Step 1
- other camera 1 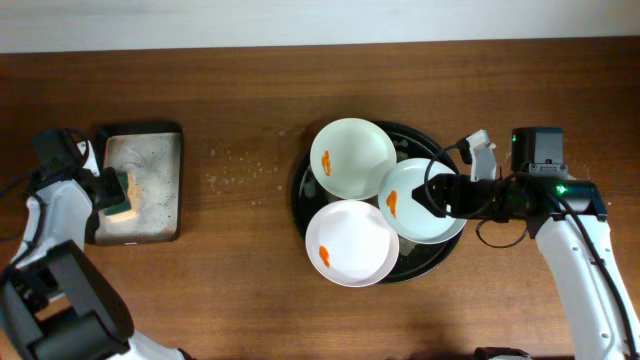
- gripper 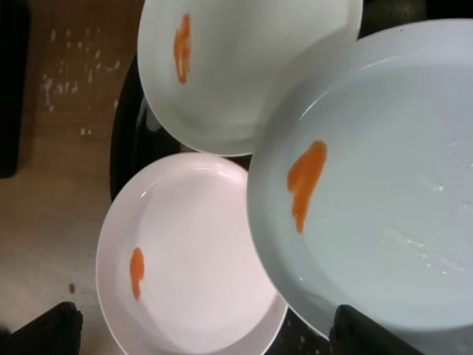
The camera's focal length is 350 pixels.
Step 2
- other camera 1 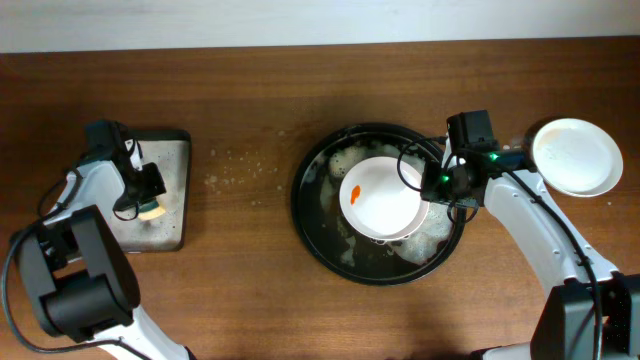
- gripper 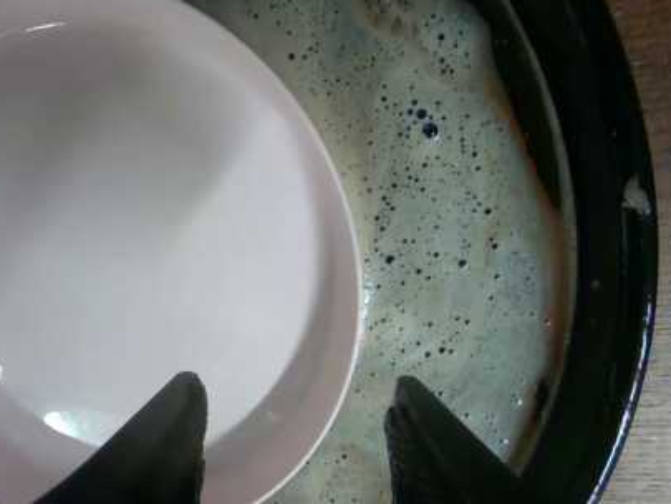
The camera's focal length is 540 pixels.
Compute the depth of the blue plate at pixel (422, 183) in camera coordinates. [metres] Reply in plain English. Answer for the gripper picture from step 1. Looking through the camera, the blue plate at pixel (422, 183) is about 0.21 metres away.
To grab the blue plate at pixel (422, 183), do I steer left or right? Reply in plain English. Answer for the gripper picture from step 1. Relative to the end effector, the blue plate at pixel (422, 183) falls on the right.
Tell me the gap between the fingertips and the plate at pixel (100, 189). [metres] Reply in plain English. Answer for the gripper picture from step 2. The gap between the jaw tips and the plate at pixel (100, 189) is about 0.12 metres.
